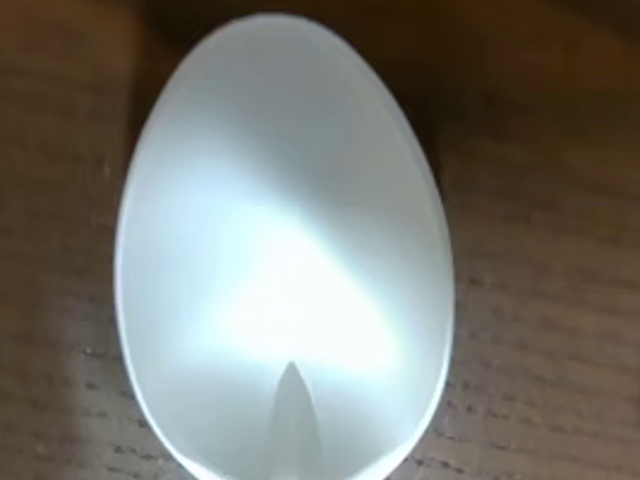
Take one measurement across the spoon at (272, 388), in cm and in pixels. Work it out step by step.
Actual size ≈ 3.5 cm
Edge pixels: (135, 388), (439, 388)
Apparent size = 439 − 135 = 304 px
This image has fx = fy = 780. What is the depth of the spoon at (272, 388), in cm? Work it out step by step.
Distance = focal length × actual size / apparent size = 780 × 3.5 / 304 = 9.0 cm
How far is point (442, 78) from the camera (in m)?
0.086
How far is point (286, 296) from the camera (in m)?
0.085
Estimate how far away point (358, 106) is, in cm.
7.3
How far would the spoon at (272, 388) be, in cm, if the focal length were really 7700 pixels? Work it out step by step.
Distance = focal length × actual size / apparent size = 7700 × 3.5 / 304 = 88.7 cm
